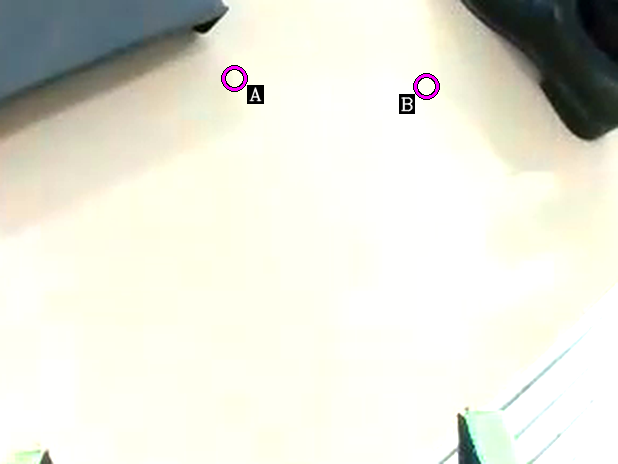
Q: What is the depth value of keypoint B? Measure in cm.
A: 66.8
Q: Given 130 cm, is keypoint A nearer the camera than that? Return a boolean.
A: true
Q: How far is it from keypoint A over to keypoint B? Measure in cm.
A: 17.5
